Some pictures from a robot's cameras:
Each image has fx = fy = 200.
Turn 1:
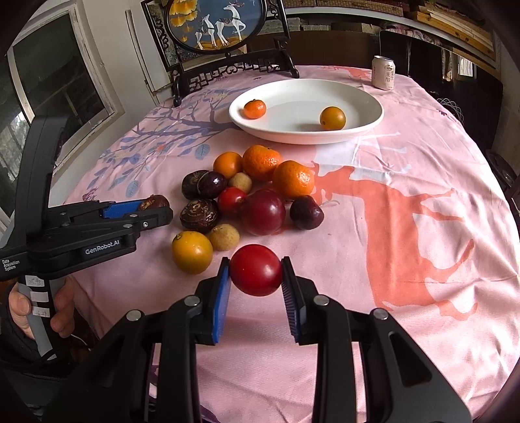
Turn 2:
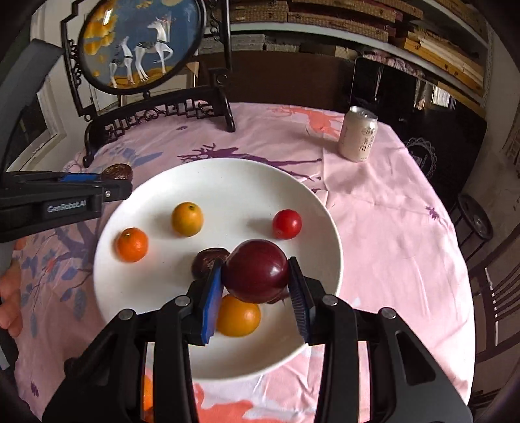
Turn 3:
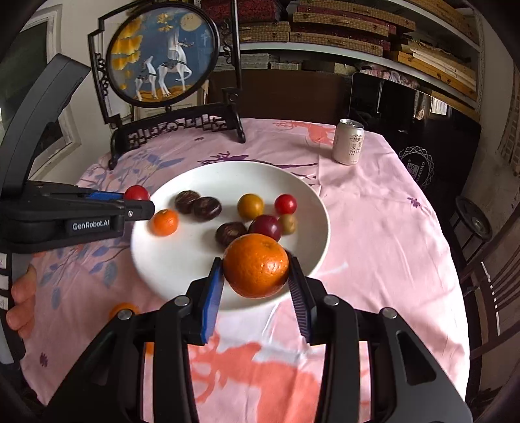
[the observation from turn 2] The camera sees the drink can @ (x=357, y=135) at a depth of 11 inches.
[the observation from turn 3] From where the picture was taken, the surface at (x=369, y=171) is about 15 inches away.
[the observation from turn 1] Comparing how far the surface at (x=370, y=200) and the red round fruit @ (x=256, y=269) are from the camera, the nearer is the red round fruit @ (x=256, y=269).
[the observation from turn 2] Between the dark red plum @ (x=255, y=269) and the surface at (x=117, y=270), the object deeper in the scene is the surface at (x=117, y=270).
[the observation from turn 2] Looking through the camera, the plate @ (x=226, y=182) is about 10 inches away.
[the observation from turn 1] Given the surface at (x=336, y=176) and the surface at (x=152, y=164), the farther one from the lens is the surface at (x=152, y=164).
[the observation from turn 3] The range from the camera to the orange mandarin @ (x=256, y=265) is 4 inches.
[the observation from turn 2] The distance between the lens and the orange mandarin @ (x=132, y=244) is 7 inches.
